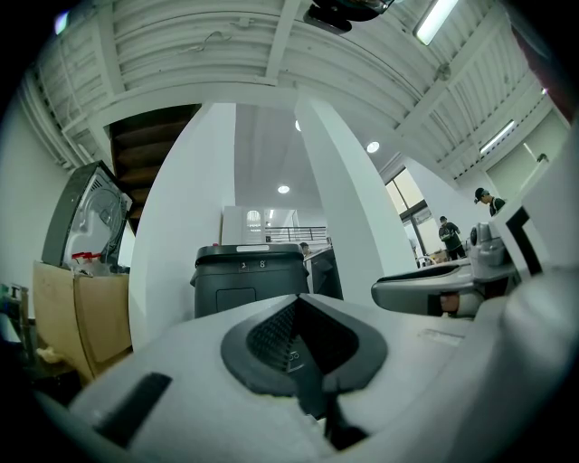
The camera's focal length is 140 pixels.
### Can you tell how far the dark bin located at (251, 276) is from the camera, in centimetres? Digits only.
53.5

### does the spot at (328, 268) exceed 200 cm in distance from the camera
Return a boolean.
false

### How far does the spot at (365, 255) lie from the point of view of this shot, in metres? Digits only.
0.424

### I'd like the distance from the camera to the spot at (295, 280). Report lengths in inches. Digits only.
23.9

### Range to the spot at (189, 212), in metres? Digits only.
0.750

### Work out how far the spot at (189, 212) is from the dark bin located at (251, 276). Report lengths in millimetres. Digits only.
618

